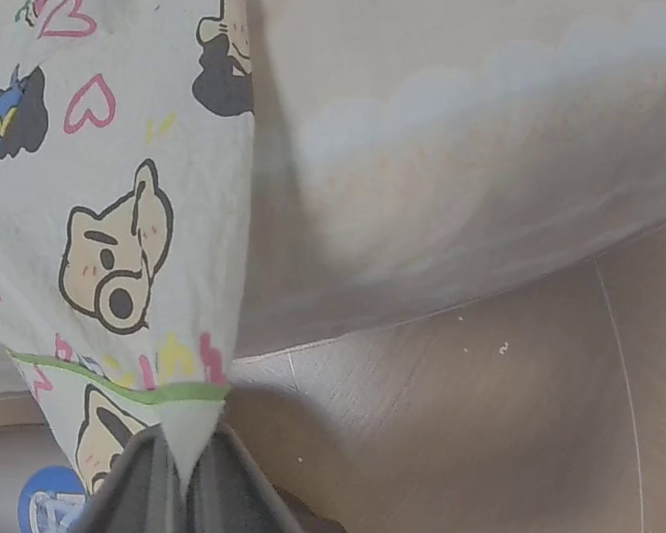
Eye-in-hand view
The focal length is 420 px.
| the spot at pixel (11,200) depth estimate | 0.12 m. |
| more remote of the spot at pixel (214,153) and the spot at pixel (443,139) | The spot at pixel (443,139). |
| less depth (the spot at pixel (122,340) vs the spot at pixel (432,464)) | The spot at pixel (122,340). |
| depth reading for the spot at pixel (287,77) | 0.13 m. |
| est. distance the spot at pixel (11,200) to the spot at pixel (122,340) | 0.07 m. |
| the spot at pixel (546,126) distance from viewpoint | 0.13 m. |
